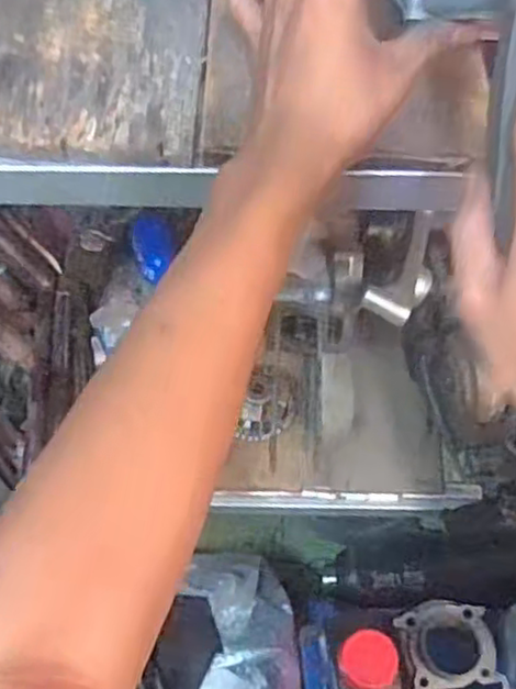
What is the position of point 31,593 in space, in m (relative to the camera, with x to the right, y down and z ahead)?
(-0.087, 0.096, 0.285)

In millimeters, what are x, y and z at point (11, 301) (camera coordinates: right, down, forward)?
(-330, -55, 1013)

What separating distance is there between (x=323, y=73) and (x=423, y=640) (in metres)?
0.635

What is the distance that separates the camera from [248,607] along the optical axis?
1144 mm

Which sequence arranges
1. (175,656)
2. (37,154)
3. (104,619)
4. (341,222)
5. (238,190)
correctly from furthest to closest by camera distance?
(175,656) → (341,222) → (37,154) → (238,190) → (104,619)

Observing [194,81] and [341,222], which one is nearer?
[194,81]

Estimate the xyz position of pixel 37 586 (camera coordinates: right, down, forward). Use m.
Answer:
(-0.085, 0.094, 0.287)

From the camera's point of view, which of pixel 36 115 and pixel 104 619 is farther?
pixel 36 115

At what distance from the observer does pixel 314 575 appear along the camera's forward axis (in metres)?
1.326

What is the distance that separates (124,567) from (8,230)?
2.712 feet

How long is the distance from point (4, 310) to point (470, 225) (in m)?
0.783

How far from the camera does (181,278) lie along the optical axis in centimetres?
34.5

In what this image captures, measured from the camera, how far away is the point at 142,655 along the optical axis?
0.997 ft

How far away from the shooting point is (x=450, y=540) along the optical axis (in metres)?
1.244

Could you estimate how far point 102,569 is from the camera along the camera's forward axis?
0.980 feet

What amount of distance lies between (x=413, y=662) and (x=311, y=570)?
1.823 feet

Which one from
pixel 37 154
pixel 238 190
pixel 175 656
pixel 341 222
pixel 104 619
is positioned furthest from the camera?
pixel 175 656

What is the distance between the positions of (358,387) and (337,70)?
23.88 inches

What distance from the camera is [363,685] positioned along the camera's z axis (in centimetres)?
66.0

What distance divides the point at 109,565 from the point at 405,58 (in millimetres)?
282

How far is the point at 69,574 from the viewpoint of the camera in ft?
0.961

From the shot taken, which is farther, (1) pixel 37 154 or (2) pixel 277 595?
(2) pixel 277 595

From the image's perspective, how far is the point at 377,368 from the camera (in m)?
0.938
